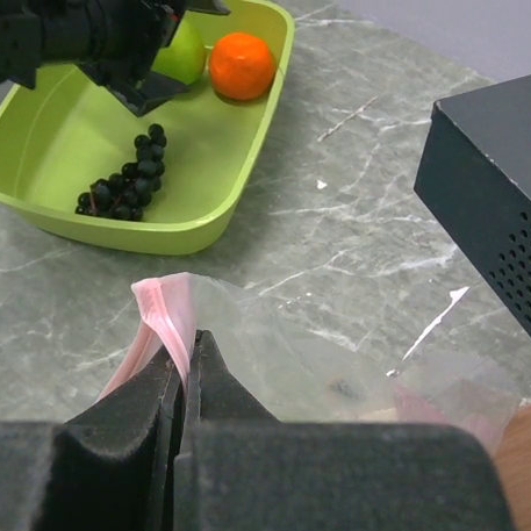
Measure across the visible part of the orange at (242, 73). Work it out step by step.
Real size ~ 7.6 cm
Edges: (242, 33), (242, 100)
Size in the image = 100 - 33 = 67 px
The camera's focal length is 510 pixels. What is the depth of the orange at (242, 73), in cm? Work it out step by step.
Depth = focal length * real size / size in the image = 510 * 7.6 / 67 = 57.9 cm
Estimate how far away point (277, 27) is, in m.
0.589
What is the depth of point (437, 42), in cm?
63.8
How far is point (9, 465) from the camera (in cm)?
3.2
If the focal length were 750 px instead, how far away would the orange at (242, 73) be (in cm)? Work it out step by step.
Depth = focal length * real size / size in the image = 750 * 7.6 / 67 = 85.1 cm
